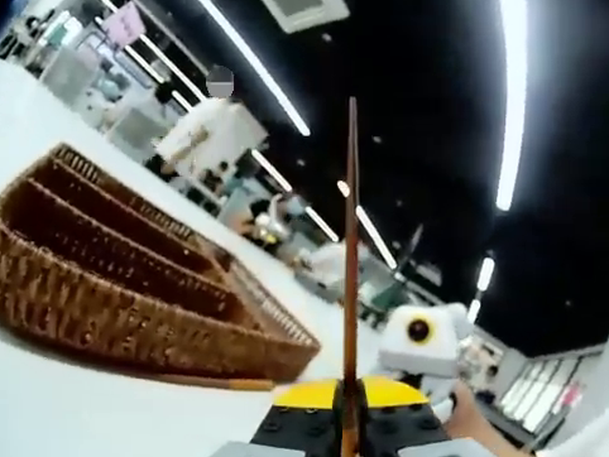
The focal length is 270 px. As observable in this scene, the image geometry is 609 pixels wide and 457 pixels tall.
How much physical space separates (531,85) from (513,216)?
1.734 m

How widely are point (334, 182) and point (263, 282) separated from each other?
4.195 meters

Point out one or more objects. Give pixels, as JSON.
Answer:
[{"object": "thin brown utensil handle", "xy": [351, 270]}, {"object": "white table", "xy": [46, 448]}, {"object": "wicker basket", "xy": [97, 277]}]

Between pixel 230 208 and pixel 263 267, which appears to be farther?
pixel 230 208

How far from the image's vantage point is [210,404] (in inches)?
5.87

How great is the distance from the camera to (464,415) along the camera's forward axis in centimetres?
18.1

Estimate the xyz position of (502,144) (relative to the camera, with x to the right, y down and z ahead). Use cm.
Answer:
(178.1, -86.6, 190.3)

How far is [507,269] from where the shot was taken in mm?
3155

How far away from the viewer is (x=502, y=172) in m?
2.046

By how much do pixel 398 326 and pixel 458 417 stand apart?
0.392 ft

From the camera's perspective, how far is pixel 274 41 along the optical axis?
245.6cm

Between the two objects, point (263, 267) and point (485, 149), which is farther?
point (485, 149)

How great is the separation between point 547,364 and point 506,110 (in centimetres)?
470.5

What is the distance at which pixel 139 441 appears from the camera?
8.1 cm

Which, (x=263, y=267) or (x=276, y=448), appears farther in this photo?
(x=263, y=267)

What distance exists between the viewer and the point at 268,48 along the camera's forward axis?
2.614 m

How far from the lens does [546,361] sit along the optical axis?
117.54 inches

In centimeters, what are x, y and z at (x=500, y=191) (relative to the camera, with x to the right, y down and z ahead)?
(203.5, -47.3, 225.2)
